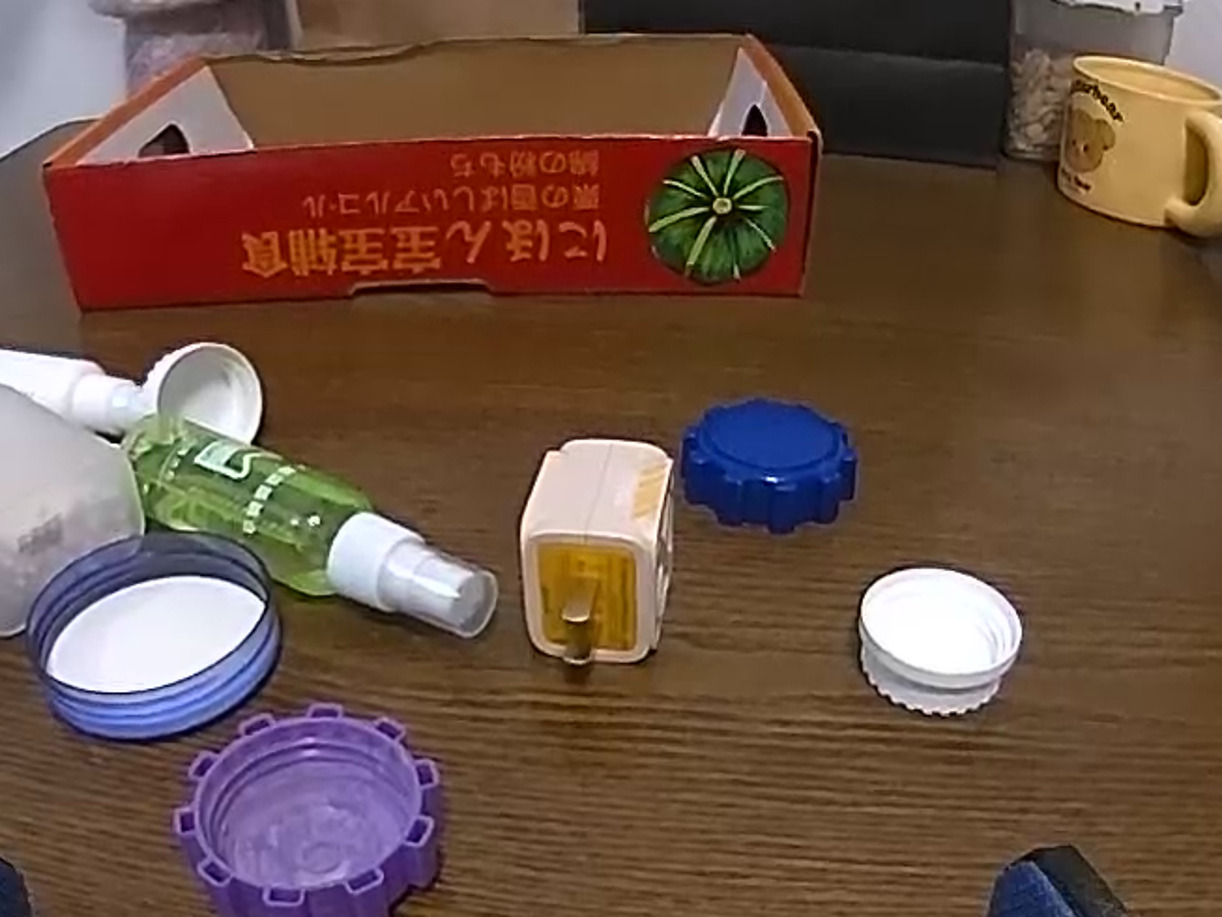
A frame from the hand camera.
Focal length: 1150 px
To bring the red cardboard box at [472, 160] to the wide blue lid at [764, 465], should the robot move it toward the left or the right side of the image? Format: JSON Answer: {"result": "right"}
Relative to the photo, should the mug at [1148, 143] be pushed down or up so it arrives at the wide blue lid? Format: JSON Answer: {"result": "down"}
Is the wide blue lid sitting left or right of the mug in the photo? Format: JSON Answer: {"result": "left"}
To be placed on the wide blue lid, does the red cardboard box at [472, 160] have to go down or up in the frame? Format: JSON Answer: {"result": "down"}
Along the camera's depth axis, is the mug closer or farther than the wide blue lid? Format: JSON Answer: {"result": "farther"}
